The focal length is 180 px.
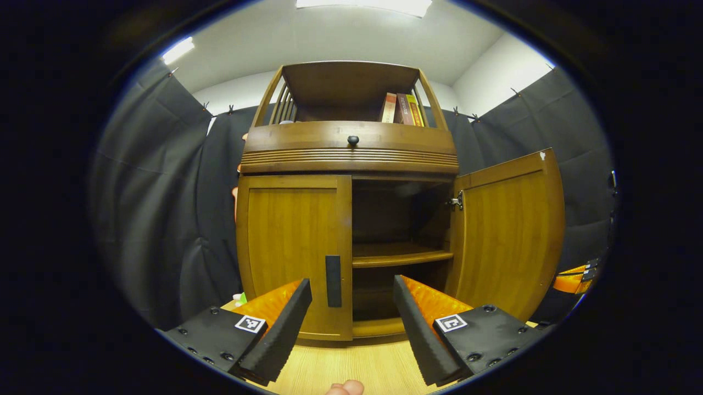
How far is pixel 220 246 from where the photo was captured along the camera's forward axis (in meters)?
0.84

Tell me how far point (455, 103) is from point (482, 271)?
2024mm

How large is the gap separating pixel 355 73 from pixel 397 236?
2.734ft

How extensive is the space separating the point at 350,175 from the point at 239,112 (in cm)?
118.0

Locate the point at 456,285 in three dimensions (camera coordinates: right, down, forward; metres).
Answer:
(0.275, 0.251, 0.342)

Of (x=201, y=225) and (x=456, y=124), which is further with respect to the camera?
(x=456, y=124)

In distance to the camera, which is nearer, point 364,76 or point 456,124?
point 364,76

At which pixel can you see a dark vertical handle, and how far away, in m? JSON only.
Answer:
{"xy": [333, 281], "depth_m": 0.328}

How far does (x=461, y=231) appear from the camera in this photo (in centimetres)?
36.2

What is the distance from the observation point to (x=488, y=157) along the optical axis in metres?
0.88

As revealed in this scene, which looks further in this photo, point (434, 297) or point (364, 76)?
point (364, 76)

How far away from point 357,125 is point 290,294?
42.5 cm

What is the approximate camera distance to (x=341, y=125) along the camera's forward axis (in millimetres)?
407

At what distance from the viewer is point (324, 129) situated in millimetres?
403

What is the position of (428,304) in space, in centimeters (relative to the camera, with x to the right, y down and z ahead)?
(5.2, 7.8, 8.8)

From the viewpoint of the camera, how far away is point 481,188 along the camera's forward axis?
29.4 cm

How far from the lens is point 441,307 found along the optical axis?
0.08 metres

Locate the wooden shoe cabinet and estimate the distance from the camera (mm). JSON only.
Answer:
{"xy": [349, 144], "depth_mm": 396}

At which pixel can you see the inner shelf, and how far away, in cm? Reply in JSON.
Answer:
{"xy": [401, 255], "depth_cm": 43.5}

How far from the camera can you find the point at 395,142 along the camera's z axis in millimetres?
403
